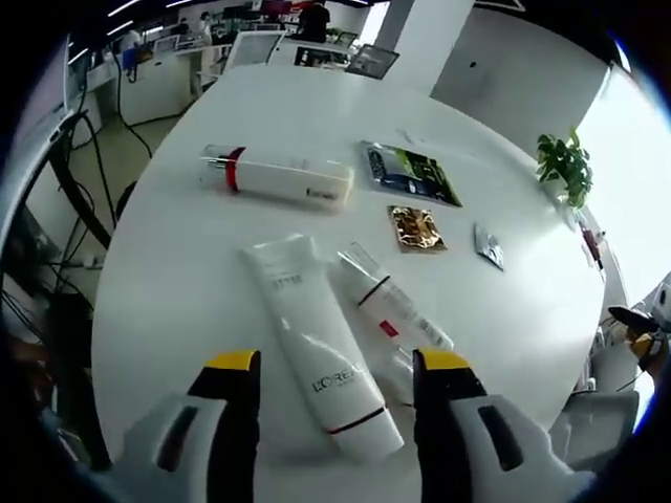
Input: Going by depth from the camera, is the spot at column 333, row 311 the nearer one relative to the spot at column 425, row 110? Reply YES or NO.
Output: YES
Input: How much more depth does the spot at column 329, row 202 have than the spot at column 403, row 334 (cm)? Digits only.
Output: 6.4
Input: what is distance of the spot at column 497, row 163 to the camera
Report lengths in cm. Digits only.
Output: 52.1
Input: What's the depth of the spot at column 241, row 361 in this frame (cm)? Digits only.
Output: 8.8
